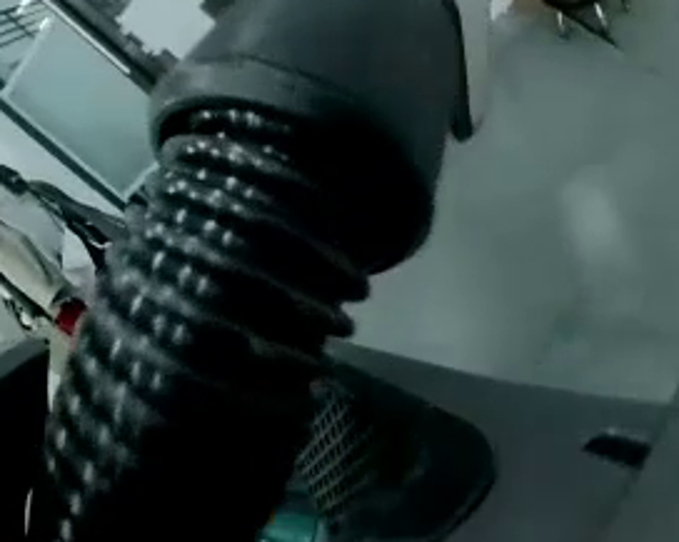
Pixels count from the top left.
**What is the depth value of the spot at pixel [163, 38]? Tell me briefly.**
Along the camera's viewing axis, the spot at pixel [163, 38] is 1.79m out.

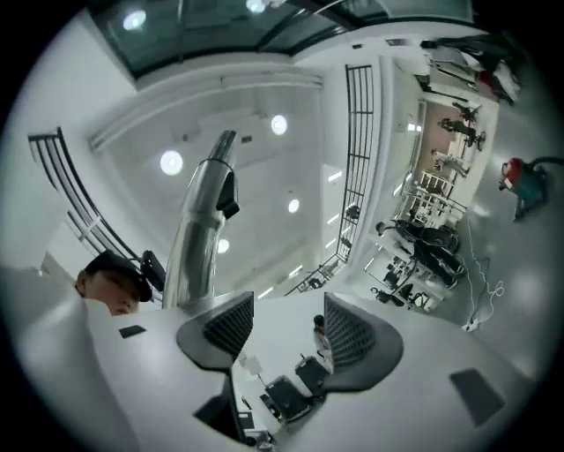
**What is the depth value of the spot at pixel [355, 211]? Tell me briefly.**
Along the camera's viewing axis, the spot at pixel [355, 211] is 5.00m out.

